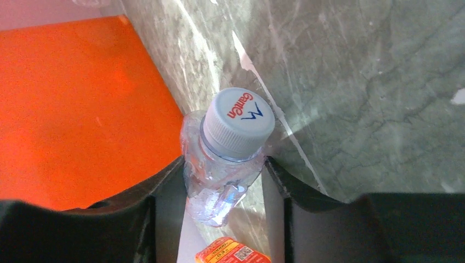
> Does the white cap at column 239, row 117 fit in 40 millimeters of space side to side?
yes
